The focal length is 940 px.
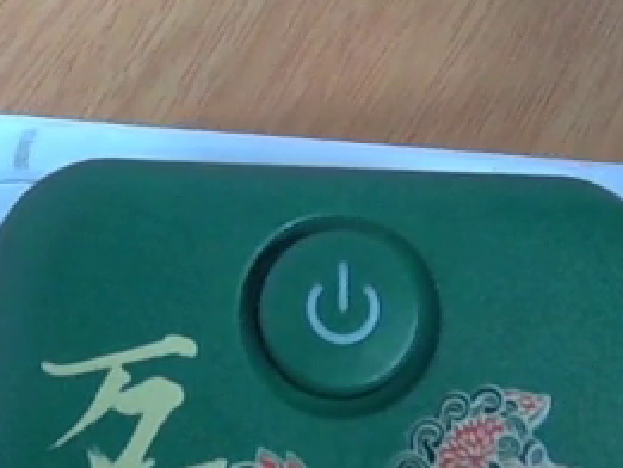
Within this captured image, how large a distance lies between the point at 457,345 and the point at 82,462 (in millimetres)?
29

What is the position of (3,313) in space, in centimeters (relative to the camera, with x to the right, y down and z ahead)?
(-2.4, 0.6, 7.4)

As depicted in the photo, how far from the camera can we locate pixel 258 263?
74mm

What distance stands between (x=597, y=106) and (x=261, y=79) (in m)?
0.06

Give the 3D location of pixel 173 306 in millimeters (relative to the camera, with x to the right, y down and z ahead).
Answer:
(-11, 5, 73)

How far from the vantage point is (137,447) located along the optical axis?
71mm

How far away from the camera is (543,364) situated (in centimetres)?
7.3

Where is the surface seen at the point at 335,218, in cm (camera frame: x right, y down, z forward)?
(0.2, -0.1, 7.5)

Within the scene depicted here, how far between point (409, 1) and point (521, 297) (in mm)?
116

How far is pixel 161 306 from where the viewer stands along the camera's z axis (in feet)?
0.24

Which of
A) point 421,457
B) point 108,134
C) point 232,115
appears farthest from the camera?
point 232,115

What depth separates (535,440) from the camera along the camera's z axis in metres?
0.07

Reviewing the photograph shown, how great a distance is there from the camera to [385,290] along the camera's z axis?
0.07 m

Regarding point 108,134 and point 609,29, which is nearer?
point 108,134

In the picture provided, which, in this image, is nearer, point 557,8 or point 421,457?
point 421,457

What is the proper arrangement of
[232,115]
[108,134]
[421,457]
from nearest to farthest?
[421,457]
[108,134]
[232,115]

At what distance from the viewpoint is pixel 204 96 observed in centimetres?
17.3

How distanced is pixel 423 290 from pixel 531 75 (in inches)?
4.48

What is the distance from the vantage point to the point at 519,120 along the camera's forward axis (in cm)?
17.4

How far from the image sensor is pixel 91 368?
0.07m

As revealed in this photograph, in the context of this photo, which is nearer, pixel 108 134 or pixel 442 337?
pixel 442 337
